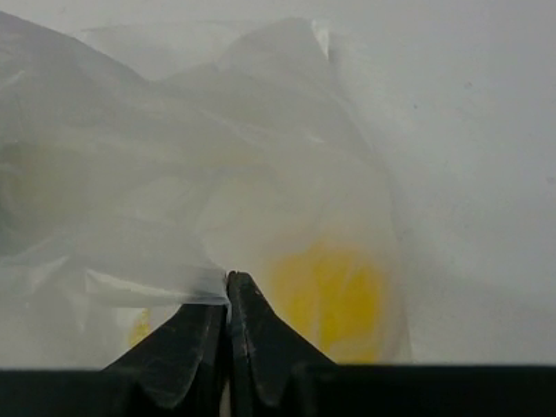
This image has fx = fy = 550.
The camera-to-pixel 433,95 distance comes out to 38.5 cm.
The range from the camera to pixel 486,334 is 32.7 cm.
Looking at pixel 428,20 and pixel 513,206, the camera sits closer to pixel 513,206.
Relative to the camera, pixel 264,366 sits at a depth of 8.1 cm.
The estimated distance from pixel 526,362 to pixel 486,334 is 2.5 cm.
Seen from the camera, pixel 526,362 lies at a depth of 31.9 cm.
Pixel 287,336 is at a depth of 9.6 cm.
